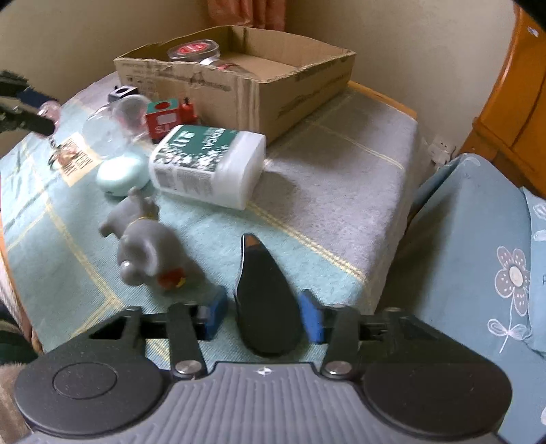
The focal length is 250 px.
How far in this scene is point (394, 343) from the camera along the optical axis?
0.210ft

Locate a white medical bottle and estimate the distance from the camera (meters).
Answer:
(207, 166), 0.173 meters

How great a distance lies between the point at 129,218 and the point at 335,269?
0.481ft

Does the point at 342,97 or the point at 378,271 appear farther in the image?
the point at 342,97

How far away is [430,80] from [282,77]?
2.501ft

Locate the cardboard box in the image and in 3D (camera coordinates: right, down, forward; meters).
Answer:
(259, 92), at (-0.004, -0.116, 0.186)

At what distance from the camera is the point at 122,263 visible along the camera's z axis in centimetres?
13.2

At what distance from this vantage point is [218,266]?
0.585ft

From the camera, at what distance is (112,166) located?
0.651 ft

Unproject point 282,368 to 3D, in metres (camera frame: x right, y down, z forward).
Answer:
(0.004, 0.034, 0.058)

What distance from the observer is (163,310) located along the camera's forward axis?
15.7 centimetres

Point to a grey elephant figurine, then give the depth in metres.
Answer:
(147,250), 0.127 metres

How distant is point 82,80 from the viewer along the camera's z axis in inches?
18.46

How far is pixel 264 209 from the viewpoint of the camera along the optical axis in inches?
8.20

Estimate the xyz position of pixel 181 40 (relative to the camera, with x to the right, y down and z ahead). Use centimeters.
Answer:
(-13.5, -31.6, 31.0)

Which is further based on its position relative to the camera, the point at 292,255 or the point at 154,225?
the point at 292,255

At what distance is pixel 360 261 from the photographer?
186 millimetres

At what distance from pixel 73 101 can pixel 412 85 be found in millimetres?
956

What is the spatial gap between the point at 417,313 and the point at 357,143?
23.1 cm

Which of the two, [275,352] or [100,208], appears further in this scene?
[100,208]
